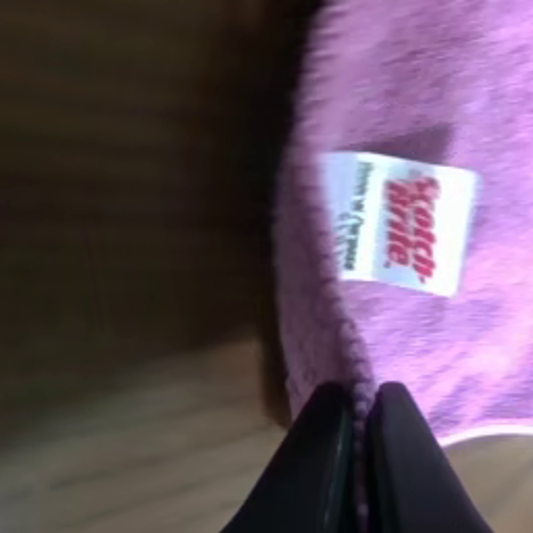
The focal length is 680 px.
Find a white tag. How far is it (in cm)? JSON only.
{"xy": [402, 202], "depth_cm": 11.6}
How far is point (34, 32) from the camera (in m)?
0.067
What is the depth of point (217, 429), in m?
0.107
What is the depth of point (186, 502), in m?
0.108
